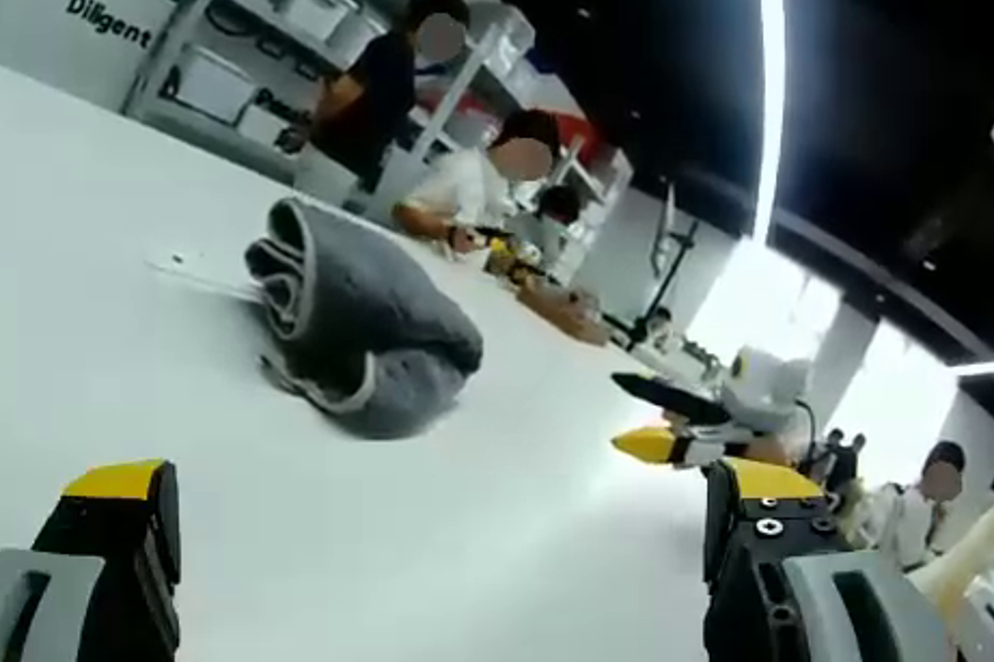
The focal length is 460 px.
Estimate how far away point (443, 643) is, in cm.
13.1
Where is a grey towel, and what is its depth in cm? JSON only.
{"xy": [380, 348], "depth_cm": 29.6}
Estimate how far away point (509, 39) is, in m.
2.734
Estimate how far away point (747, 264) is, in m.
4.965
